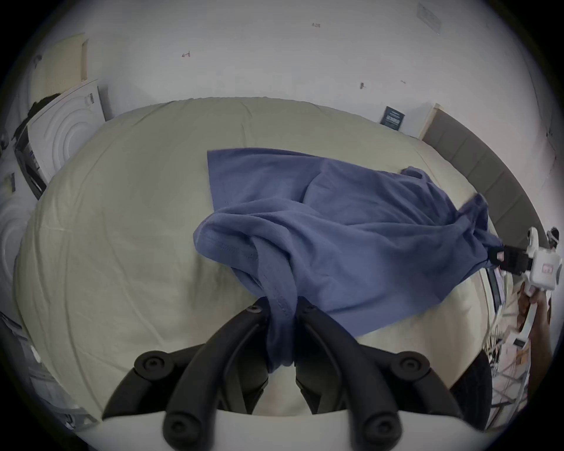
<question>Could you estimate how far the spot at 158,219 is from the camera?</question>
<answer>Approximately 0.196m</answer>
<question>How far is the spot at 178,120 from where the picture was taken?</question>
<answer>Approximately 0.406m</answer>
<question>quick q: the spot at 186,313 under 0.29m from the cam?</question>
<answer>Yes</answer>
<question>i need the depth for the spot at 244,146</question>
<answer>Approximately 0.323m</answer>
